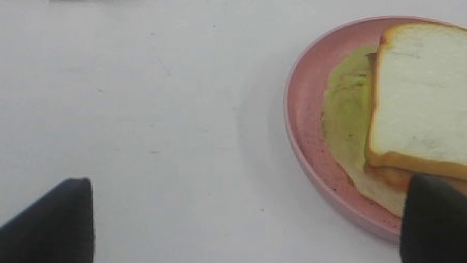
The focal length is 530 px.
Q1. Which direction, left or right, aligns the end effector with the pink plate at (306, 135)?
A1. Right.

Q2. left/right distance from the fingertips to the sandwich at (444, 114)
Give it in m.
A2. 0.144 m right.

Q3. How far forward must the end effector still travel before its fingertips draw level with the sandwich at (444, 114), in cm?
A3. 23.9 cm.

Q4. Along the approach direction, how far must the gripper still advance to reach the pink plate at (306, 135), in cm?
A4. 27.5 cm.

